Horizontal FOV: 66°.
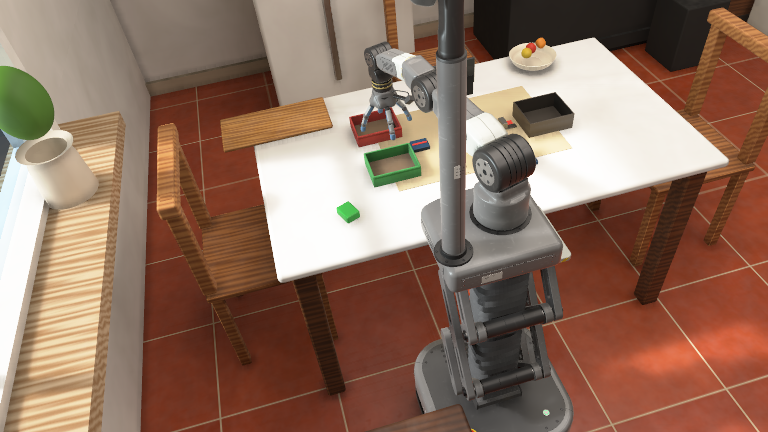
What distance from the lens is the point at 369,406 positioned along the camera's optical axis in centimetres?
221.1

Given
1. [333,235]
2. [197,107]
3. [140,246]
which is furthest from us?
[197,107]

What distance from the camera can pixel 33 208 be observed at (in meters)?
1.714

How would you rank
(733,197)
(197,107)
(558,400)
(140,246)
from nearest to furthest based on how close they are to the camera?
(558,400), (733,197), (140,246), (197,107)

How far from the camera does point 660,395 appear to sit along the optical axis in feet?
7.025

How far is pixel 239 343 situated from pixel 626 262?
5.462 feet

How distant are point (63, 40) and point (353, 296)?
1.623 meters

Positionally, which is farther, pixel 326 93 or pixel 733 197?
pixel 326 93

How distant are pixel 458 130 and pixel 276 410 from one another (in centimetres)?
155.5

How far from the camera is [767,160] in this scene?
294.8cm

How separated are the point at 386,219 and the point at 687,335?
1353 millimetres

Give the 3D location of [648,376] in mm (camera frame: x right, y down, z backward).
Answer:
(981, 596, -2197)

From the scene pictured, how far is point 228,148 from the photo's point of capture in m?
2.102

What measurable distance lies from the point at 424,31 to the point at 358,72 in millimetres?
1024

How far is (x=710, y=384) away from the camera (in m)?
2.154

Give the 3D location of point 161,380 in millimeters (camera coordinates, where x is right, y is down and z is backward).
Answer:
(-890, 658, -2368)

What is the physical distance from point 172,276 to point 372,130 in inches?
50.43

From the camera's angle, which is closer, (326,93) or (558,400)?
(558,400)

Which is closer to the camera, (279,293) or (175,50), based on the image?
(279,293)

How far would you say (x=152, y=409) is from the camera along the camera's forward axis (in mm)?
2281

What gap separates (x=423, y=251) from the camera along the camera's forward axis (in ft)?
8.944

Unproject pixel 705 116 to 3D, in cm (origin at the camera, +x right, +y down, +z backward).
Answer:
(175.5, -54.3, -323.3)

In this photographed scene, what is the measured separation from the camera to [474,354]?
176.5 centimetres
